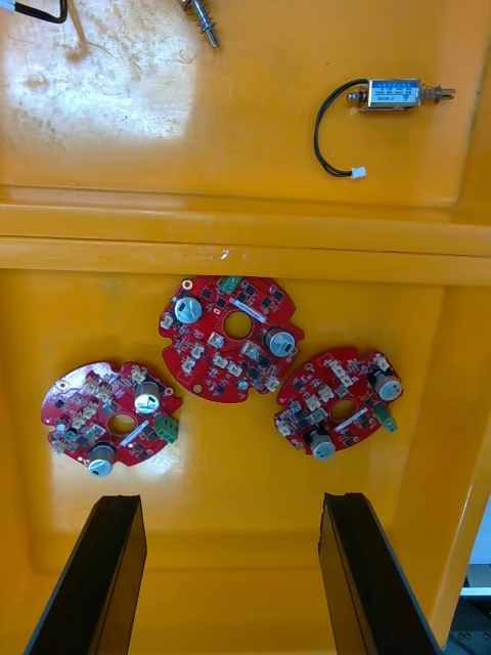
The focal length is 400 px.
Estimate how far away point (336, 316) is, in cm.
27.4
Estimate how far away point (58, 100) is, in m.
0.22
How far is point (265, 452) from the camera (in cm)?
30.7
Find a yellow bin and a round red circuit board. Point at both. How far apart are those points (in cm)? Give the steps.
Yellow bin: at (120, 156), depth ≈ 23.5 cm
Round red circuit board: at (202, 353), depth ≈ 26.2 cm
Offset in the image plane ≈ 12.7 cm
Depth offset = 26.2 - 23.5 = 2.7 cm
Straight-line distance = √(offset in the image plane² + depth offset²) = √(12.7² + 2.7²) = 13.0 cm
